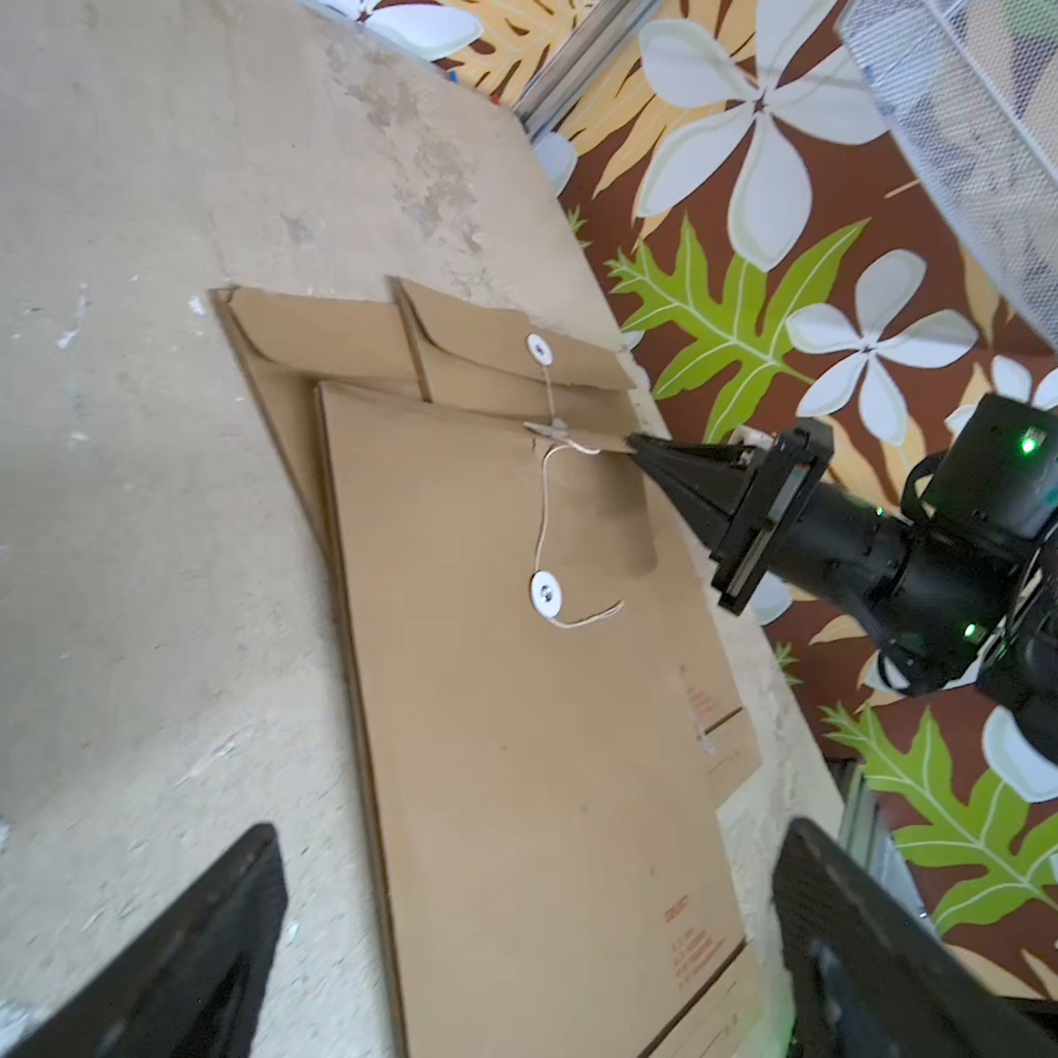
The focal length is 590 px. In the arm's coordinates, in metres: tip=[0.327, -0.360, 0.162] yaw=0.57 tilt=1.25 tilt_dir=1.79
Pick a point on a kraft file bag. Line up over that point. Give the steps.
Kraft file bag: pixel (525, 733)
Spot straight below the gripper: (192, 914)
Offset right in the picture: about 0.131 m
Offset up in the picture: about 0.077 m
Picture right, in the arm's axes = (cos(yaw), sin(yaw)) = (cos(0.57), sin(0.57)) = (0.842, 0.540)
Picture up, in the arm's axes = (-sin(yaw), cos(yaw)) = (-0.540, 0.842)
Move = offset right * picture right + offset up * picture up = 0.131 * (0.842, 0.540) + 0.077 * (-0.540, 0.842) = (0.069, 0.136) m
New position = tip + move = (0.327, -0.360) + (0.069, 0.136) = (0.396, -0.224) m
Distance to move = sqrt(0.069^2 + 0.136^2) = 0.153 m
Lined up already (within 0.02 m)? 0.153 >= 0.02, so no
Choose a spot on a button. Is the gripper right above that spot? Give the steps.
Button: pixel (547, 592)
Spot straight below the gripper: (192, 914)
Offset right in the picture: about 0.144 m
Offset up in the picture: about 0.156 m
Picture right, in the arm's axes = (cos(yaw), sin(yaw)) = (cos(0.57), sin(0.57)) = (0.842, 0.540)
Picture up, in the arm's axes = (-sin(yaw), cos(yaw)) = (-0.540, 0.842)
Move = offset right * picture right + offset up * picture up = 0.144 * (0.842, 0.540) + 0.156 * (-0.540, 0.842) = (0.037, 0.209) m
New position = tip + move = (0.327, -0.360) + (0.037, 0.209) = (0.364, -0.151) m
Distance to move = sqrt(0.037^2 + 0.209^2) = 0.212 m
Lined up (within 0.02 m)? 0.212 >= 0.02, so no
